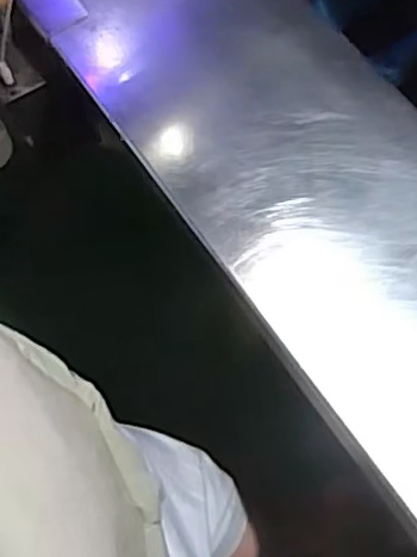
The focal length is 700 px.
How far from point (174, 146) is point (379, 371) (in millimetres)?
404

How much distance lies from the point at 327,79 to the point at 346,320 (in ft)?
1.08

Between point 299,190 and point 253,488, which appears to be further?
point 253,488

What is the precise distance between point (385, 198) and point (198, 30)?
25.8 centimetres

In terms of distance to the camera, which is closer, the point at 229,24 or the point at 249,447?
the point at 229,24

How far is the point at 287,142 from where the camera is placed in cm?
62.8

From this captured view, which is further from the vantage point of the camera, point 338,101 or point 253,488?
point 253,488

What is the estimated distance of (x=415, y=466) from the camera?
840 mm

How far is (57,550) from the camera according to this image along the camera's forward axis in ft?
0.97

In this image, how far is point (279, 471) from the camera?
0.87m

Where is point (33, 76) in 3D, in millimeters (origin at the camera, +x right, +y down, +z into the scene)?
(-186, -214, 743)

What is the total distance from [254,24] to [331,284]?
336 mm

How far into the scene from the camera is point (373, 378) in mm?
866

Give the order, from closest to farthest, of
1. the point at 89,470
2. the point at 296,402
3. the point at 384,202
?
the point at 89,470, the point at 384,202, the point at 296,402

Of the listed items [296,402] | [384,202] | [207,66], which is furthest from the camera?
[296,402]

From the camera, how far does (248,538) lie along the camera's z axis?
798mm

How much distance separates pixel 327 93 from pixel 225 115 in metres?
0.10

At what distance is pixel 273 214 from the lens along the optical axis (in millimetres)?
602

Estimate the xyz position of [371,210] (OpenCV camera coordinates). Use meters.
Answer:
(0.141, -0.059, 0.602)

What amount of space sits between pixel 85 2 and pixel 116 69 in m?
0.09

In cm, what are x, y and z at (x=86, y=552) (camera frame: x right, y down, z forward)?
(-5.0, 11.3, 31.7)

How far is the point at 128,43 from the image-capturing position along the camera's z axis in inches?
26.99

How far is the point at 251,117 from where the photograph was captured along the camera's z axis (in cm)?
64.3
